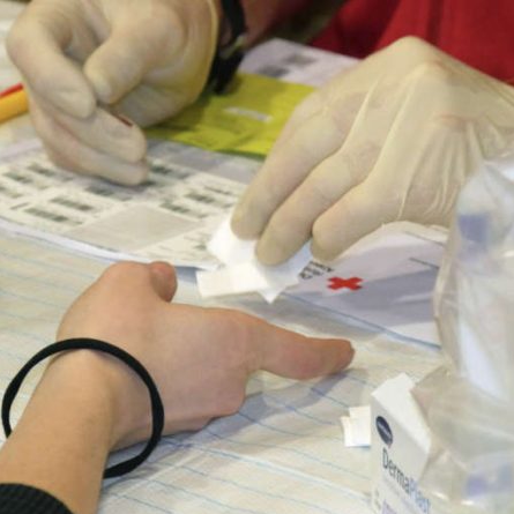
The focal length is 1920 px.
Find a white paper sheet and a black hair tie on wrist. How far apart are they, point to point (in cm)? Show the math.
White paper sheet: pixel (96, 201), depth ~ 120.5 cm
Black hair tie on wrist: pixel (109, 351), depth ~ 94.1 cm
Gap in the image plane ~ 9.1 cm
Depth gap = 120.5 - 94.1 = 26.4 cm
Distance = sqrt(gap in the image plane**2 + depth gap**2) = sqrt(9.1**2 + 26.4**2) = 27.9 cm
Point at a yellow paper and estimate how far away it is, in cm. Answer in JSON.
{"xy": [236, 117], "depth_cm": 131.3}
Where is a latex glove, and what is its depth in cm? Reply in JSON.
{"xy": [380, 149], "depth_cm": 105.5}
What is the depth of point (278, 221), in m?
1.062
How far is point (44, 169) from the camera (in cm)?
124.8
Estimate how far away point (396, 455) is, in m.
0.881
